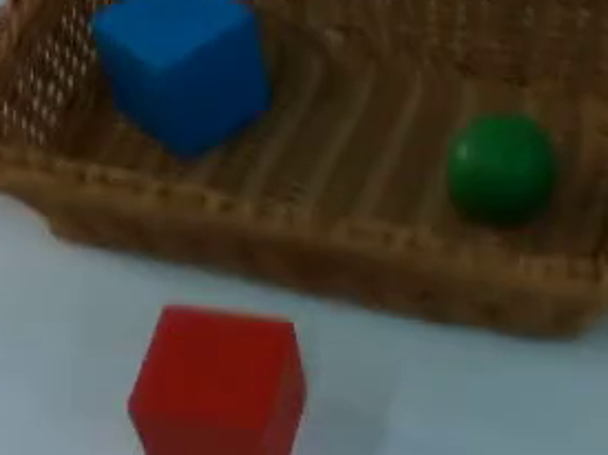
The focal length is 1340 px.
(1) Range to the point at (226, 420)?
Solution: Approx. 46 cm.
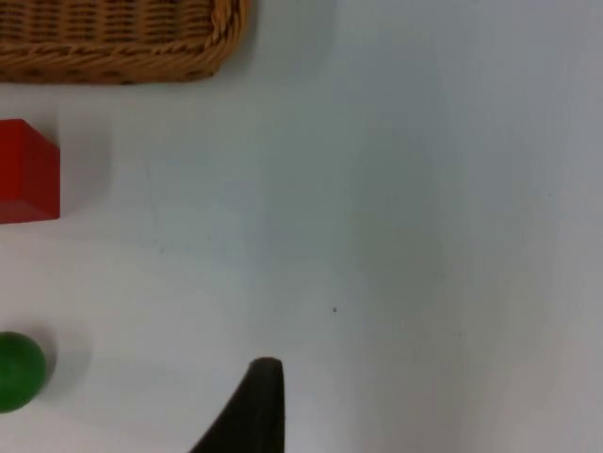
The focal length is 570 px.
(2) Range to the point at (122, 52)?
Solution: Approx. 32 cm.
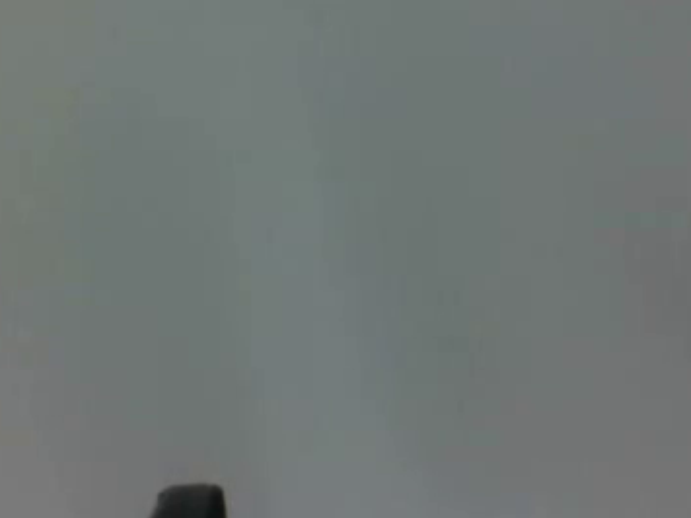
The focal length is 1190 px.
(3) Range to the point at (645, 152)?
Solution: Approx. 38 cm.
